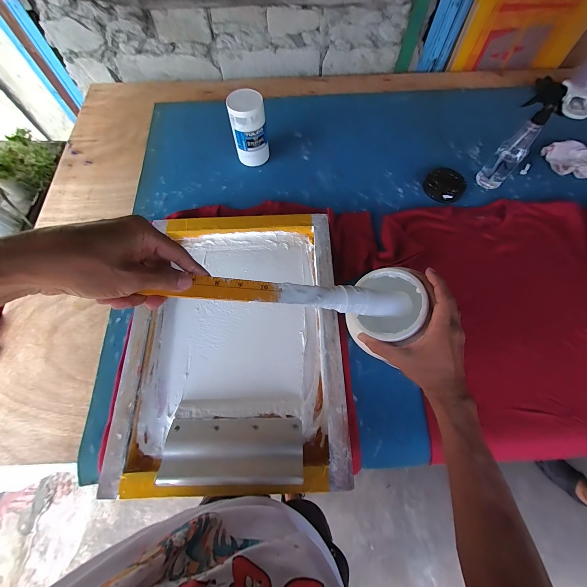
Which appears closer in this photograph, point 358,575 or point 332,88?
point 332,88

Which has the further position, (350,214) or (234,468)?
(350,214)

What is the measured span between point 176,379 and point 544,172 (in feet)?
3.884

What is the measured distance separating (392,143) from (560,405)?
0.829m

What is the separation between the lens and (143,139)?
923mm

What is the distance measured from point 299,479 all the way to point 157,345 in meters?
0.410

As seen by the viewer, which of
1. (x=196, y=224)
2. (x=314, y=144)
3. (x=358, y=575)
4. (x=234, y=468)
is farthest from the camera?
(x=358, y=575)

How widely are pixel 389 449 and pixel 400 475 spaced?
1067mm

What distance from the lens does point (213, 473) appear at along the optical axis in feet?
1.571

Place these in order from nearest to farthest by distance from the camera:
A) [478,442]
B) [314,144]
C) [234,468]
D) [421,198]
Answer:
[478,442] → [234,468] → [421,198] → [314,144]

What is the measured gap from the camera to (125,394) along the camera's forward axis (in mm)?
547

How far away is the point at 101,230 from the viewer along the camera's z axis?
217 millimetres

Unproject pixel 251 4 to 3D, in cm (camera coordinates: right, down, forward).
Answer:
(-14.8, -100.9, 94.4)

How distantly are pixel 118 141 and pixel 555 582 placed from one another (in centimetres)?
245.2

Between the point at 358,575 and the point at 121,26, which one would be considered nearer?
the point at 121,26

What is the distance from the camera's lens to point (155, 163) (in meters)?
0.852

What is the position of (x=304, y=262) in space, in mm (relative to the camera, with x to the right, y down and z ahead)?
(27, -80, 691)

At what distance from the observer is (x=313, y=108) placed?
0.933m

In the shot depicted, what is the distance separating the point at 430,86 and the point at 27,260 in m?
1.308

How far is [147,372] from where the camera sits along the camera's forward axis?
1.934 ft

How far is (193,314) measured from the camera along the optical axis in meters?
0.637

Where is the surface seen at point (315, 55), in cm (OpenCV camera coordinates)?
(8.9, -94.4, 107.3)

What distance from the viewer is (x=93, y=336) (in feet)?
2.103
